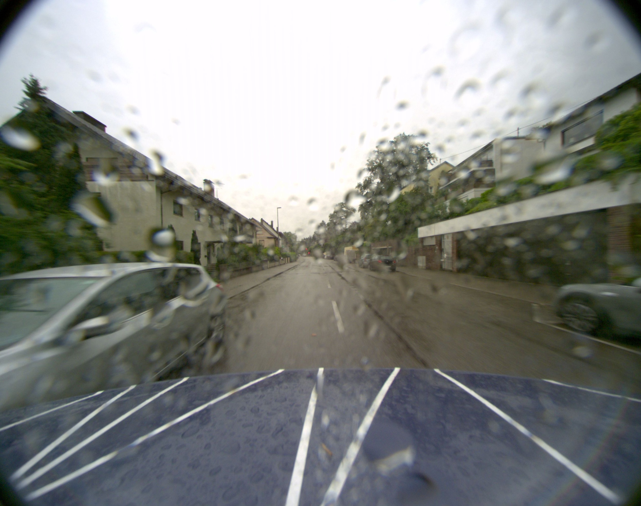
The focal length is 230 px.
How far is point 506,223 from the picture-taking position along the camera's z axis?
1081 cm

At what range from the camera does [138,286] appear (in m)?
2.61

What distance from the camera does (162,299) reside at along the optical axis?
299cm

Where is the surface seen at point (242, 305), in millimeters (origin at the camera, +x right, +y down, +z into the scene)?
(-2691, 1719, 7655)

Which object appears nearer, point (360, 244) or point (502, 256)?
point (502, 256)

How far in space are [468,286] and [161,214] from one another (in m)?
18.0

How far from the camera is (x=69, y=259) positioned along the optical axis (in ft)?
17.1

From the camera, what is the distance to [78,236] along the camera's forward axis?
18.7 ft

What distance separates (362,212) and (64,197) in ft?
184

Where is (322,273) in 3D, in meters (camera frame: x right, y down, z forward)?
(0.08, 1.50, 18.77)

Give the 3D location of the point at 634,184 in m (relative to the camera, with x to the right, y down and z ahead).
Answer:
(8.95, -2.02, 6.45)

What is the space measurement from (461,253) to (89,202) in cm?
1943

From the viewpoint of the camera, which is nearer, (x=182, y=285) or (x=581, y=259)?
(x=182, y=285)

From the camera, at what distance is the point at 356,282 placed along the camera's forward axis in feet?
41.2

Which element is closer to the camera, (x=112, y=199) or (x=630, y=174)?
(x=630, y=174)

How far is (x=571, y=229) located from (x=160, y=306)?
1236cm

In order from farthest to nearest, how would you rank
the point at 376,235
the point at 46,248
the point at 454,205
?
the point at 376,235 > the point at 454,205 > the point at 46,248

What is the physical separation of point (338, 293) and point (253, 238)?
1065 inches

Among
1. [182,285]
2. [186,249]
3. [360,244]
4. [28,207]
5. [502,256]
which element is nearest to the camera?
[182,285]

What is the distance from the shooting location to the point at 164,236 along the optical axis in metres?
14.7

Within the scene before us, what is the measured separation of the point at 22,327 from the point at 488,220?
15.7m

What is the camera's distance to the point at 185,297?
134 inches

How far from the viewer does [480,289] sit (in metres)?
9.86
